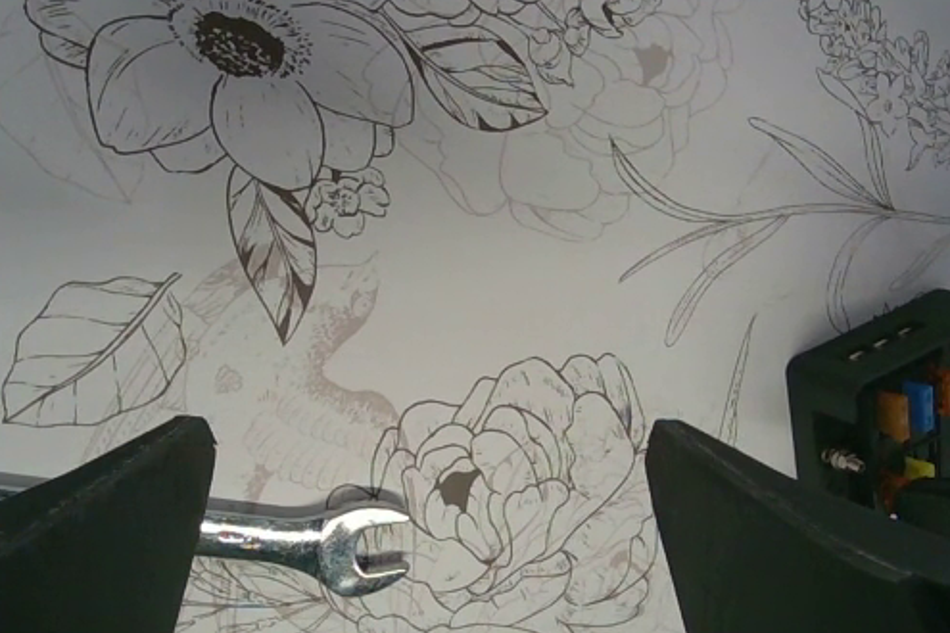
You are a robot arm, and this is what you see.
Q1. How far to go forward till I'm level with the small black square fuse box at pixel (885,398) in inches? Leave out the unit.
A1. 3.2

Q2. In order to align with the small black square fuse box at pixel (885,398), should the arm translate left or right?
A2. right

